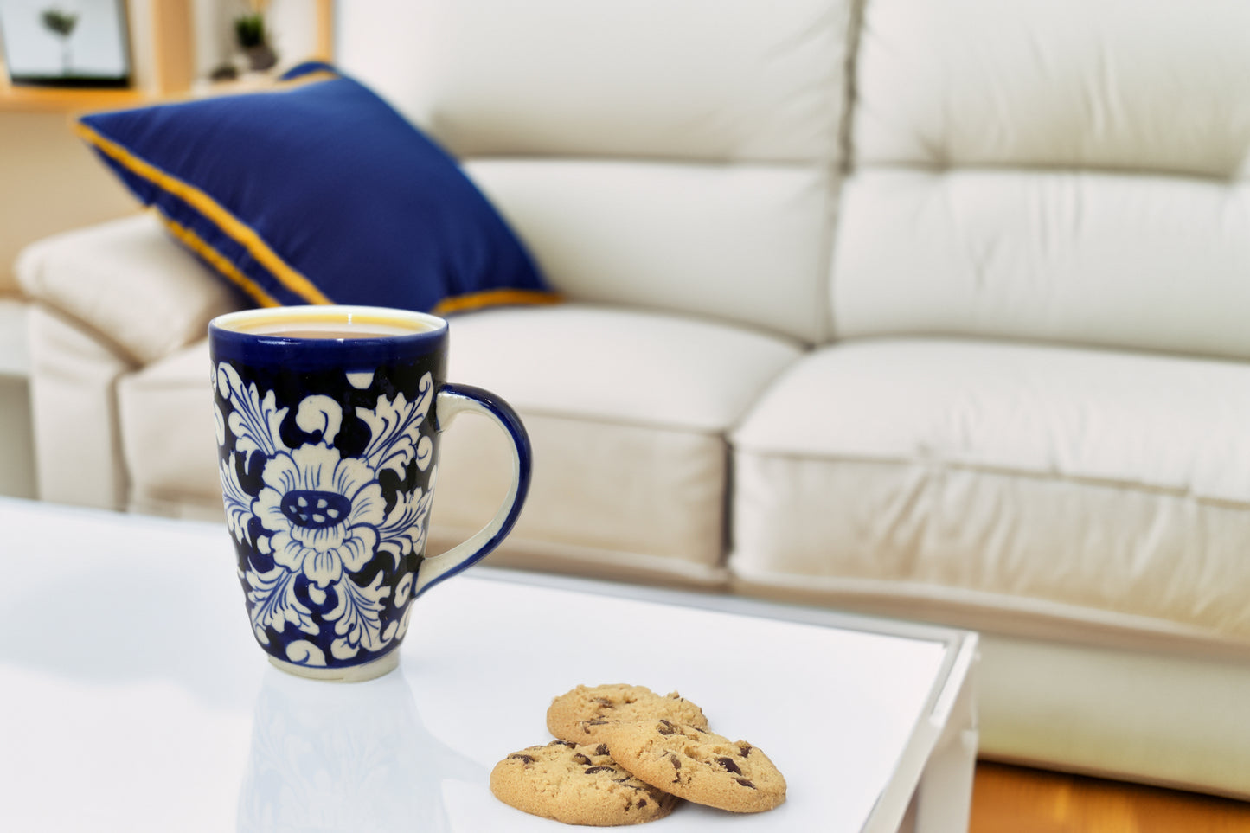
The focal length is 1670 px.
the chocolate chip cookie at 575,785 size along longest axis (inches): 2
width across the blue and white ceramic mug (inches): 5
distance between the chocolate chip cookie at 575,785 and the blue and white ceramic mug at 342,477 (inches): 5
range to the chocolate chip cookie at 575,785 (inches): 21
